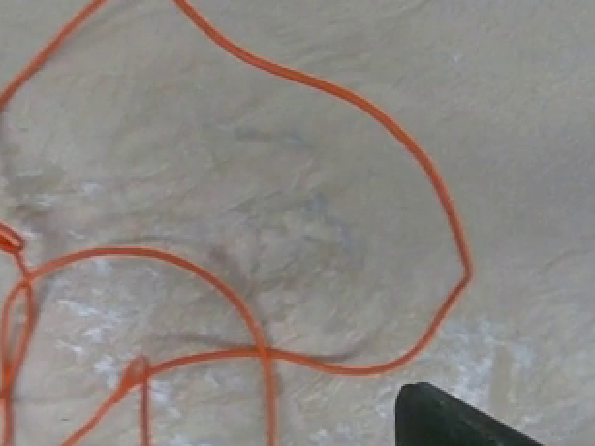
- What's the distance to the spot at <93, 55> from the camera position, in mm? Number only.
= 219
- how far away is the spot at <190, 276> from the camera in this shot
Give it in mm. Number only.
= 226
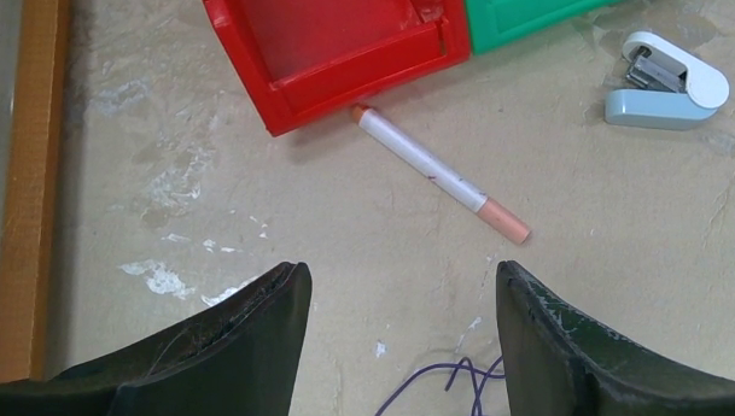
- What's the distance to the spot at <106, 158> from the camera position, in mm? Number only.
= 313
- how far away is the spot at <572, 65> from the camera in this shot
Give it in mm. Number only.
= 312
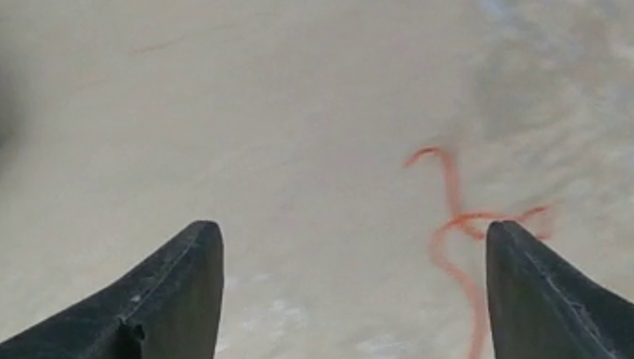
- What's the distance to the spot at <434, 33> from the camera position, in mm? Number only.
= 382
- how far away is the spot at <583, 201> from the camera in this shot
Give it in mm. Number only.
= 343
